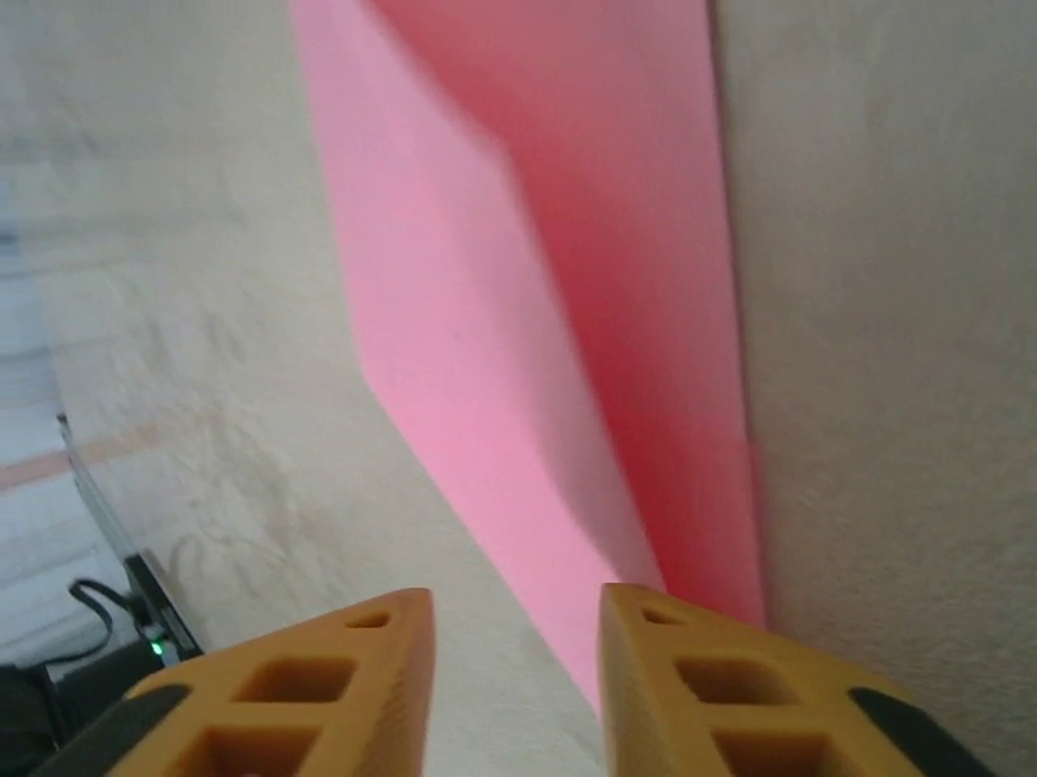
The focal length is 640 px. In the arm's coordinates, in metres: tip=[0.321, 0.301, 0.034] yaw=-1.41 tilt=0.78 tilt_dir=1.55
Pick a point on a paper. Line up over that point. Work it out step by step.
Paper: pixel (535, 324)
Going straight down, the gripper lands at: (617, 548)
Error right in the image ≈ -0.018 m
Error up in the image ≈ 0.037 m
Image right, in the arm's axes = (cos(yaw), sin(yaw)) = (cos(-1.41), sin(-1.41)) = (0.160, -0.987)
Image up, in the arm's axes = (-sin(yaw), cos(yaw)) = (0.987, 0.160)
Move = error right · image right + error up · image up = -0.018 · (0.160, -0.987) + 0.037 · (0.987, 0.160) = (0.034, 0.024) m
Goal = tip + move = (0.321, 0.301) + (0.034, 0.024) = (0.355, 0.325) m
Length of the move = √(0.034² + 0.024²) = 0.042 m
Already lined up (within 0.02 m)? 0.042 ≥ 0.02, so no
